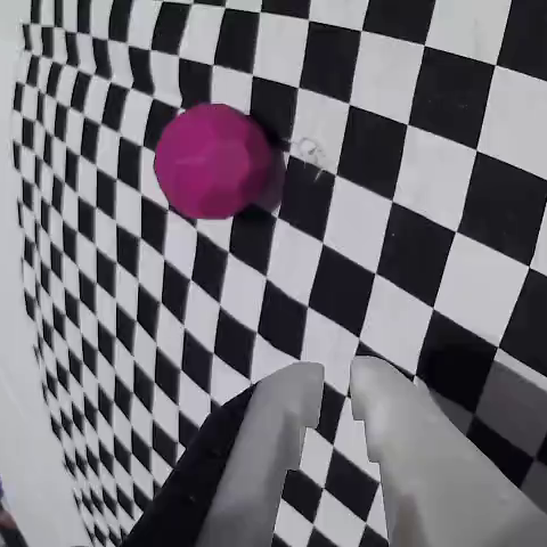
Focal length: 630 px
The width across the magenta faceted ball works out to 3.3 centimetres.
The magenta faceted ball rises 3.2 centimetres from the table.
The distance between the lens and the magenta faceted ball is 16.4 centimetres.
